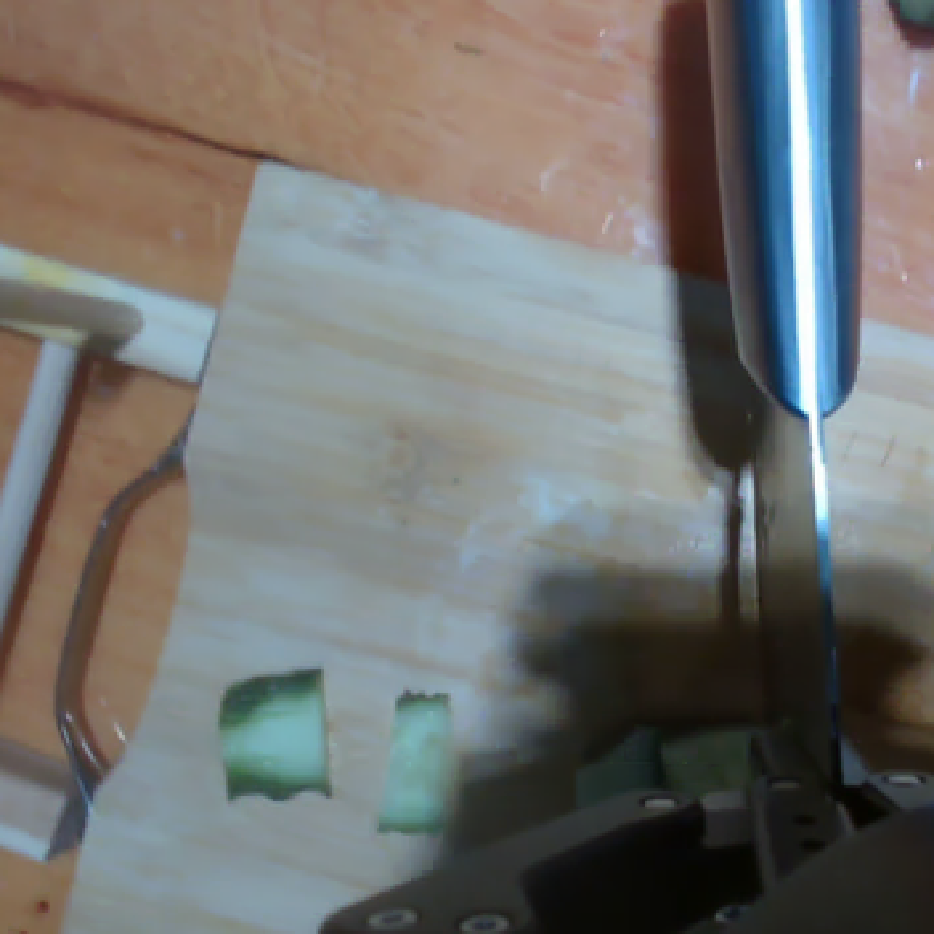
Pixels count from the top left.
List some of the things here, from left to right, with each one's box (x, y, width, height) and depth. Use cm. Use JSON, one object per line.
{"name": "green cucumber piece", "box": [218, 669, 114, 132], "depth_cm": 29.8}
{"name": "green cucumber piece", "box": [379, 693, 77, 140], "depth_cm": 29.6}
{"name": "green cucumber piece", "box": [661, 727, 95, 72], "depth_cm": 28.3}

